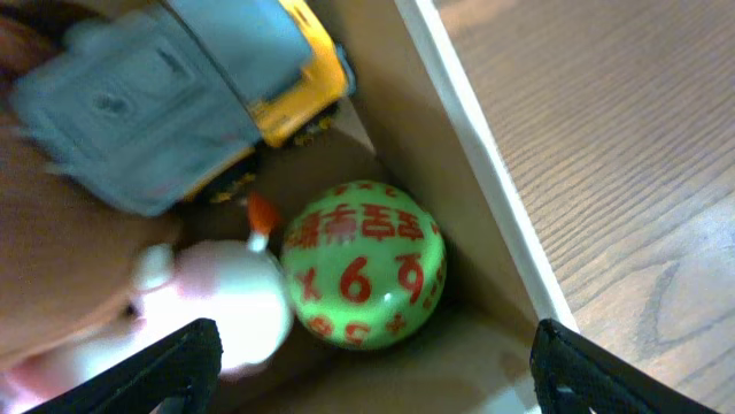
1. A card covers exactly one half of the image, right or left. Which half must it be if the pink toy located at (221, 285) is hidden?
left
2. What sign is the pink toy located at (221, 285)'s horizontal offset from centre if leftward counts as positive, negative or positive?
positive
